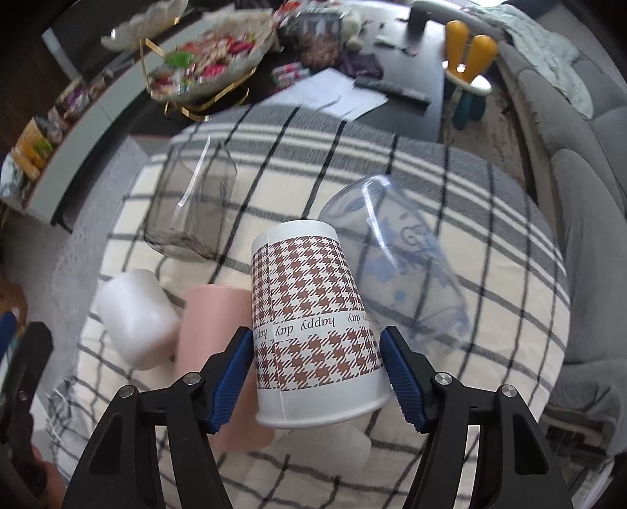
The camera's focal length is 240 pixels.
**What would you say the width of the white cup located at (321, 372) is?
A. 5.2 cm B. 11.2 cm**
A.

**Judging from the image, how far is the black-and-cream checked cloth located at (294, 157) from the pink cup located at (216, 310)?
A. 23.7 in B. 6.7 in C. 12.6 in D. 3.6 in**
B.

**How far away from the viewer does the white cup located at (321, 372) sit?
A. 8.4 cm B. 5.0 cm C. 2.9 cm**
A.

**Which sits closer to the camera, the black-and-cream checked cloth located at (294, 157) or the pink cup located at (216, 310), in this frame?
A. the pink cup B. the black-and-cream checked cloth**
A.

